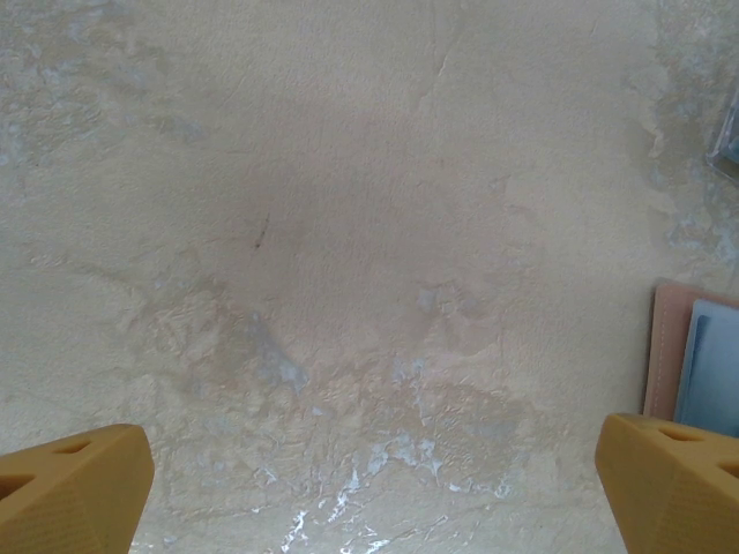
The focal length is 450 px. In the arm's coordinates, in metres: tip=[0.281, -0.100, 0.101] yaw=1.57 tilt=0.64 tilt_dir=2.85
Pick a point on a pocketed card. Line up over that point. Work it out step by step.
Pocketed card: pixel (707, 406)
Going straight down, the gripper lands at: (321, 394)
Gap right in the picture ~ 0.173 m
Gap up in the picture ~ -0.008 m
Picture right, in the arm's axes = (cos(yaw), sin(yaw)) = (cos(1.57), sin(1.57)) = (0.001, 1.000)
Picture up, in the arm's axes = (-sin(yaw), cos(yaw)) = (-1.000, 0.001)
Move = gap right * picture right + gap up * picture up = 0.173 * (0.001, 1.000) + (-0.008) * (-1.000, 0.001) = (0.008, 0.173) m
Goal = tip + move = (0.281, -0.100) + (0.008, 0.173) = (0.289, 0.073) m
Distance to move = sqrt(0.008**2 + 0.173**2) = 0.173 m
Lined up to begin with (within 0.02 m)? 0.173 >= 0.02, so no
